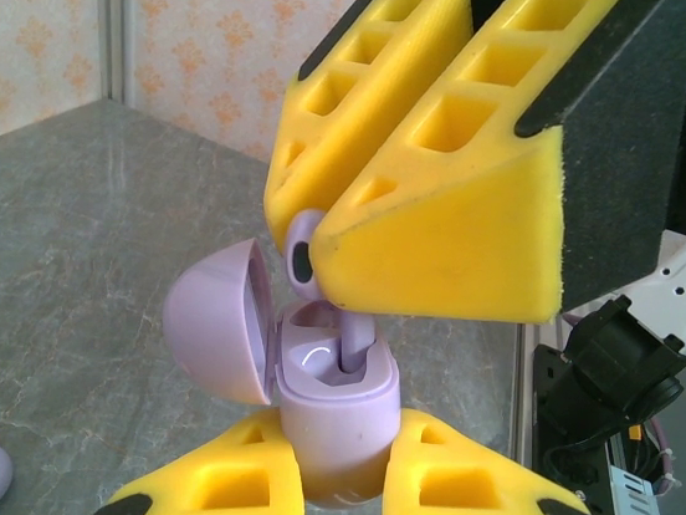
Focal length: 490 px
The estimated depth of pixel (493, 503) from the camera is 0.06 m.
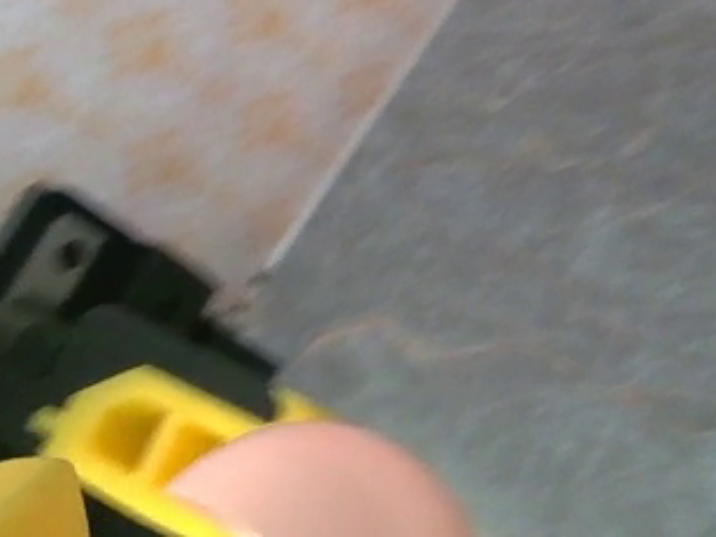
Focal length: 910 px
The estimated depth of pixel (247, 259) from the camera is 0.82 m.
